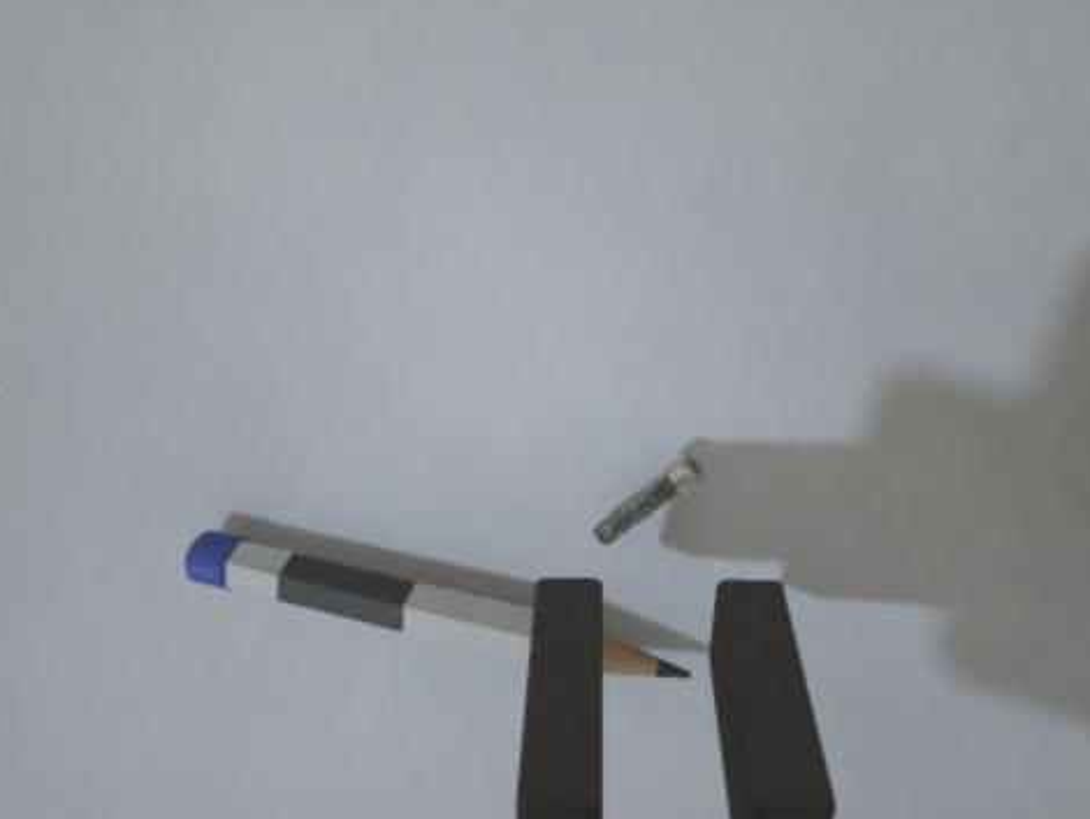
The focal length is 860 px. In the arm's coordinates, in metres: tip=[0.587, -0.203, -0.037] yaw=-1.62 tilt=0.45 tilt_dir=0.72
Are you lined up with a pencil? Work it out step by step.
Pencil: pixel (390, 602)
Going straight down, the gripper lands at: (687, 559)
Error right in the picture ≈ -0.049 m
Error up in the picture ≈ -0.012 m
Picture right, in the arm's axes = (cos(yaw), sin(yaw)) = (cos(-1.62), sin(-1.62)) = (-0.049, -0.999)
Picture up, in the arm's axes = (-sin(yaw), cos(yaw)) = (0.999, -0.049)
Move = error right × picture right + error up × picture up = -0.049 × (-0.049, -0.999) + (-0.012) × (0.999, -0.049) = (-0.010, 0.050) m
Target = tip + move = (0.587, -0.203) + (-0.010, 0.050) = (0.577, -0.153) m
Distance to move = √((-0.010)² + 0.050²) = 0.051 m
Lined up (within 0.02 m)? 0.051 ≥ 0.02, so no
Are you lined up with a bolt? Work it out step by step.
Bolt: pixel (652, 497)
Going straight down, the gripper lands at: (687, 559)
Error right in the picture ≈ -0.005 m
Error up in the picture ≈ 0.012 m
Picture right, in the arm's axes = (cos(yaw), sin(yaw)) = (cos(-1.62), sin(-1.62)) = (-0.049, -0.999)
Picture up, in the arm's axes = (-sin(yaw), cos(yaw)) = (0.999, -0.049)
Move = error right × picture right + error up × picture up = -0.005 × (-0.049, -0.999) + 0.012 × (0.999, -0.049) = (0.012, 0.004) m
Target = tip + move = (0.587, -0.203) + (0.012, 0.004) = (0.599, -0.199) m
Distance to move = √(0.012² + 0.004²) = 0.013 m
Lined up (within 0.02 m)? 0.013 < 0.02, so yes
